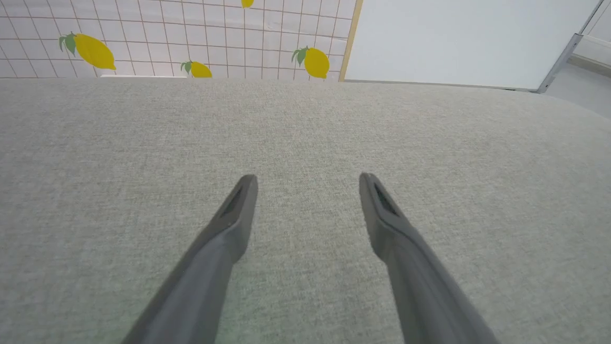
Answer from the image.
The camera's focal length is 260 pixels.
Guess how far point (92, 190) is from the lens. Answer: About 0.137 metres from the camera.
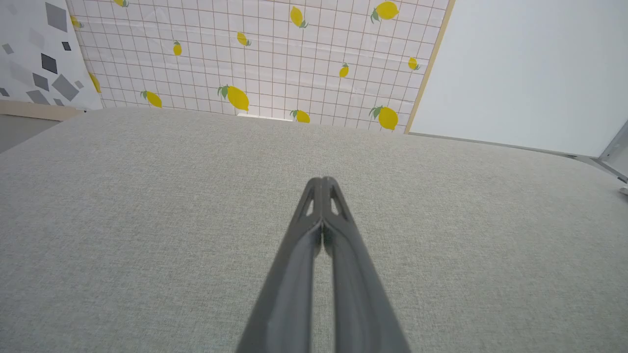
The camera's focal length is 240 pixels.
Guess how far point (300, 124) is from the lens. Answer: About 0.443 metres from the camera.
